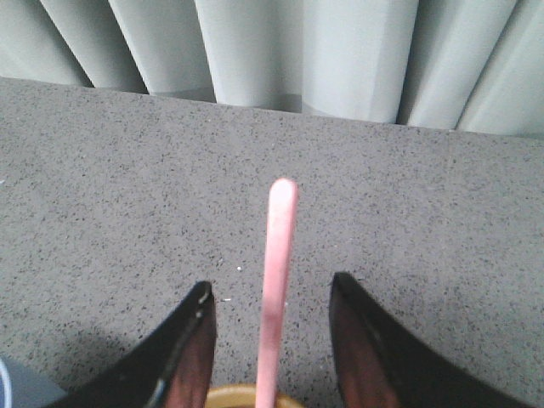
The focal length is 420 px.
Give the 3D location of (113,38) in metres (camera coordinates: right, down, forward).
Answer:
(-0.163, -0.163, 0.441)

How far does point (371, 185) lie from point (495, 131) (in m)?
0.13

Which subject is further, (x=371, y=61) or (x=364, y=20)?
(x=371, y=61)

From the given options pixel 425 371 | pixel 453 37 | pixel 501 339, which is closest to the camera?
pixel 425 371

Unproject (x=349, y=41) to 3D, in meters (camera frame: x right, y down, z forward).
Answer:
(0.066, -0.126, 0.346)

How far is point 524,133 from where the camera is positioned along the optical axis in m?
0.38

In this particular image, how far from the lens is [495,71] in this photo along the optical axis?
0.34 m

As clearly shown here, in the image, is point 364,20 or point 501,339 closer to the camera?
point 501,339

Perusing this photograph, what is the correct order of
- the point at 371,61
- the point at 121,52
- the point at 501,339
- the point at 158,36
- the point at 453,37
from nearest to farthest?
the point at 501,339
the point at 453,37
the point at 371,61
the point at 158,36
the point at 121,52

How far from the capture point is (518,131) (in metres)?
0.38

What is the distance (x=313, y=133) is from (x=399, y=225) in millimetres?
123

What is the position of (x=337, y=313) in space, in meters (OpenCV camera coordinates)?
(0.017, 0.030, 0.104)

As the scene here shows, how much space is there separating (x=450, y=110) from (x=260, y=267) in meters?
0.22

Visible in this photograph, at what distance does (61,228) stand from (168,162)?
109 millimetres

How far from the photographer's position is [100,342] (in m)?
0.31

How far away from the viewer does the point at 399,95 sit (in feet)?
1.27

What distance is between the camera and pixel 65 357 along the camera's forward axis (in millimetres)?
305

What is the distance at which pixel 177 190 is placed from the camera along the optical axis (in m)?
0.38

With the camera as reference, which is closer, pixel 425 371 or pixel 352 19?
pixel 425 371

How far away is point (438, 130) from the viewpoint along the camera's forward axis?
0.39m

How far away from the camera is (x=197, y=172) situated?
1.275ft

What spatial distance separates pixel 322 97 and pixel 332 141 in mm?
51

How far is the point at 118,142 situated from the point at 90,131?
0.121 ft
